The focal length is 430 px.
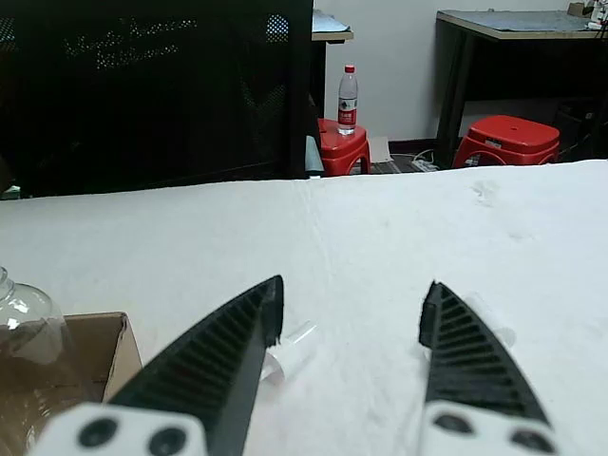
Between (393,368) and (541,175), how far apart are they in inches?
16.05

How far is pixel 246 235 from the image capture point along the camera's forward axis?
0.444 meters

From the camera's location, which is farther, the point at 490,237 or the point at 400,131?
the point at 400,131

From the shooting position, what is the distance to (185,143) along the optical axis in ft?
2.198

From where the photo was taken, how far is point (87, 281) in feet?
1.254

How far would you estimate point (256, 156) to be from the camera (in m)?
0.724

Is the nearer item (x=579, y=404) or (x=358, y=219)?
(x=579, y=404)

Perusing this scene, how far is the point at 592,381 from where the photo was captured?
304 mm

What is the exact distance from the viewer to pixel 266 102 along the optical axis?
0.673 metres

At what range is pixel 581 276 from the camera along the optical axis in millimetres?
400

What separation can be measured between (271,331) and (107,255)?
34.5cm

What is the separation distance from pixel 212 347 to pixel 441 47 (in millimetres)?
2187

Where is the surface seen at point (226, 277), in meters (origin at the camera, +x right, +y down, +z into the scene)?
(-0.078, 0.045, 0.387)

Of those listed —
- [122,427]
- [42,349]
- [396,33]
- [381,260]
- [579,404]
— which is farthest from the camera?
[396,33]

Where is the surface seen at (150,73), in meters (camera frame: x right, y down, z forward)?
(-0.227, -0.217, 0.604)

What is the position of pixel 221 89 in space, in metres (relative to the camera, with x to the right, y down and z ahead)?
(-0.135, -0.206, 0.639)

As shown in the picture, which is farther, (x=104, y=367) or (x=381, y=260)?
(x=381, y=260)

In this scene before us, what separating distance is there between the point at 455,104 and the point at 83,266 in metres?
1.855

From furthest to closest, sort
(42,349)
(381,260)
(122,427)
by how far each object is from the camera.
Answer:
(381,260) → (42,349) → (122,427)

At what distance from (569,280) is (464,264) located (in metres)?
0.095

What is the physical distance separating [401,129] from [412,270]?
1920 millimetres

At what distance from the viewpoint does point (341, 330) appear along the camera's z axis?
33.8 centimetres

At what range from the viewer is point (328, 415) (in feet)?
0.914
